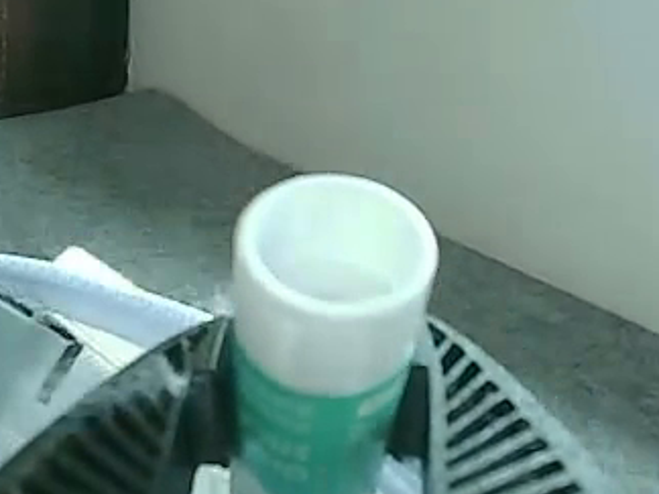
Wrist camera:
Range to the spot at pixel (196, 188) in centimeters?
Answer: The camera is 64.8 cm from the spot at pixel (196, 188).
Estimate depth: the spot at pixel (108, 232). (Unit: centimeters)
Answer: It's 57.8 cm away.
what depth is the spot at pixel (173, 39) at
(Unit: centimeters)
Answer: Depth: 78.3 cm.
